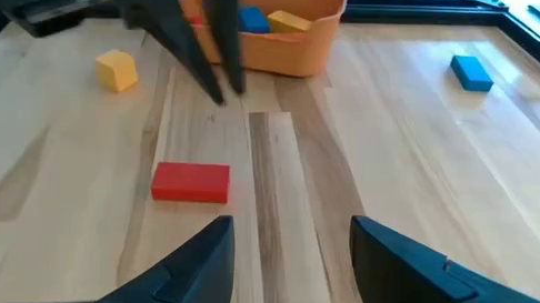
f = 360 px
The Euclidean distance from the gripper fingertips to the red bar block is 8 inches.
